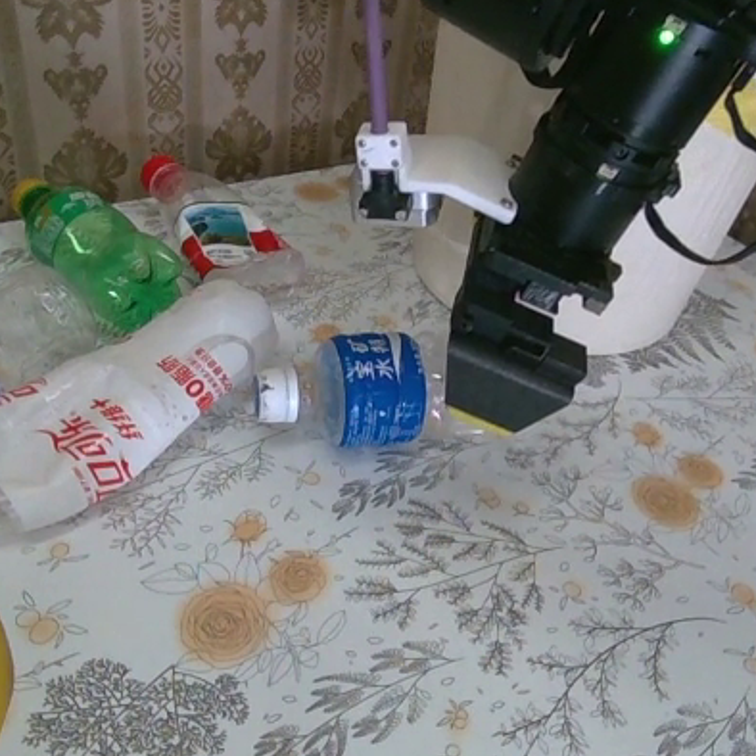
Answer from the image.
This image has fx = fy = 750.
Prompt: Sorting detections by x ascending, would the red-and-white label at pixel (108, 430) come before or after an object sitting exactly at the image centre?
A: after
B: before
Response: B

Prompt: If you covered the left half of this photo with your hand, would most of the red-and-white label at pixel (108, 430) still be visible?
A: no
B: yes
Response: A

